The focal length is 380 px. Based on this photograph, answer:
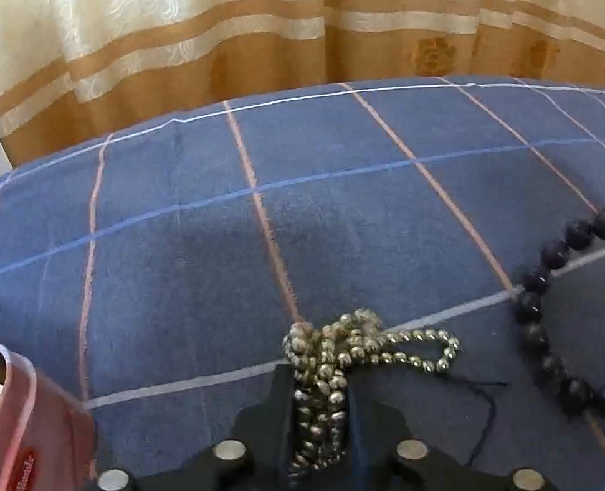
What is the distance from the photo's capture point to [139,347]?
0.452 ft

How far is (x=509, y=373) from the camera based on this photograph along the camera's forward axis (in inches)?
4.71

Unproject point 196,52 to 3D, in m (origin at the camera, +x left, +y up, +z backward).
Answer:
(0.157, 0.288, -0.502)

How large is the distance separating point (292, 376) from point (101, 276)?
0.359ft

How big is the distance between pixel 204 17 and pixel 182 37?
5.1 centimetres

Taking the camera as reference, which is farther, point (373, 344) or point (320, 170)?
point (320, 170)

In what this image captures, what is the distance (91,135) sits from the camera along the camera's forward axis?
0.504m

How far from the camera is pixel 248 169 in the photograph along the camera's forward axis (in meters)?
0.207

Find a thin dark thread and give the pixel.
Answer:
(491, 414)

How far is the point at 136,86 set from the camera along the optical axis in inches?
19.92

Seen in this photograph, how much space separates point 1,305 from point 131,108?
17.64 inches

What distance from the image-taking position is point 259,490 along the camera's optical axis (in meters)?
0.064

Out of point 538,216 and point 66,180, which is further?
point 66,180

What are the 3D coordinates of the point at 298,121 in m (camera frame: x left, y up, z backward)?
(0.003, 0.081, -0.240)

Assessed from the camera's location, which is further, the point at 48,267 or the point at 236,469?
the point at 48,267

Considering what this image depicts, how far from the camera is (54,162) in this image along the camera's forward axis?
229 millimetres

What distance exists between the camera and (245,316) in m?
0.146

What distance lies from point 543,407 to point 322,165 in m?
0.160
